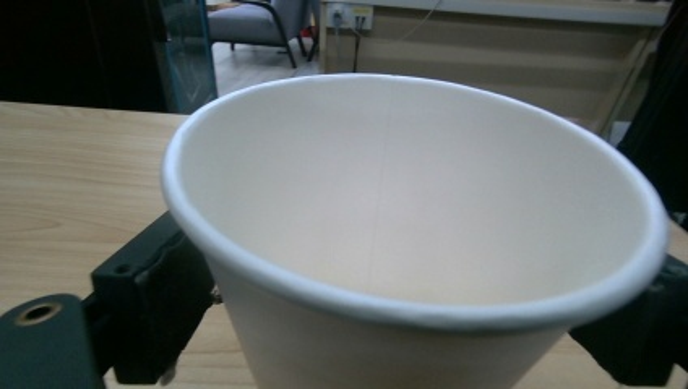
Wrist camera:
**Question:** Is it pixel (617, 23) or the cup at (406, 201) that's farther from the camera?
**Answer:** Pixel (617, 23)

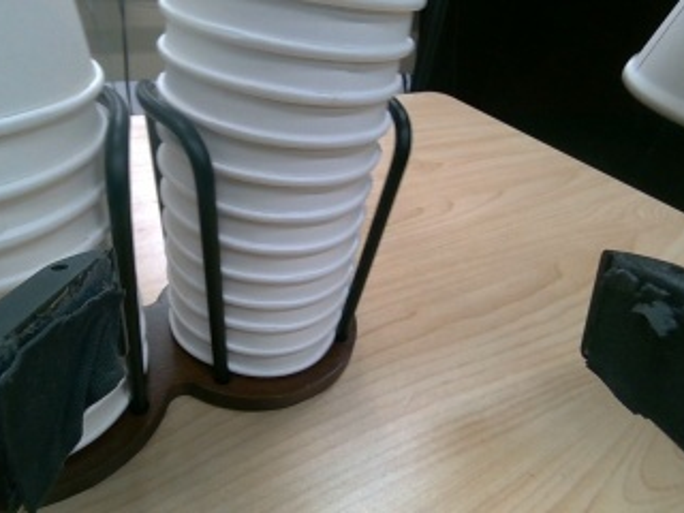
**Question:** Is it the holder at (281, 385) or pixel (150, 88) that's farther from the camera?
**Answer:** The holder at (281, 385)

